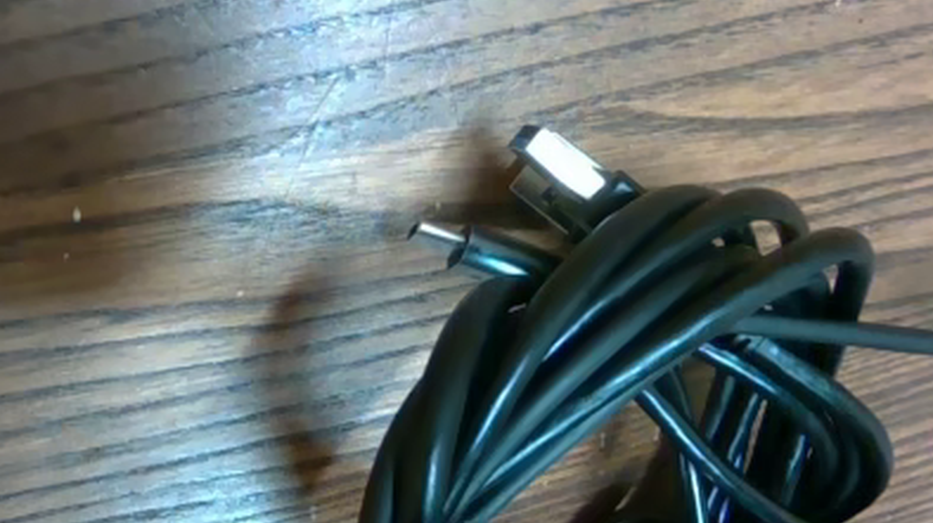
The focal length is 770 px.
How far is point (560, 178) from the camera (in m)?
0.126
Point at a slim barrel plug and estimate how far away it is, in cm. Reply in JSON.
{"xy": [458, 242], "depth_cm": 12.5}
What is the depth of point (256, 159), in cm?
11.5
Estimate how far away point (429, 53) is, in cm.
11.8
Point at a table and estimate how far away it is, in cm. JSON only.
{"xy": [1, 166], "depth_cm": 10.4}
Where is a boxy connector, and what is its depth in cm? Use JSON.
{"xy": [564, 173], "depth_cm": 12.6}
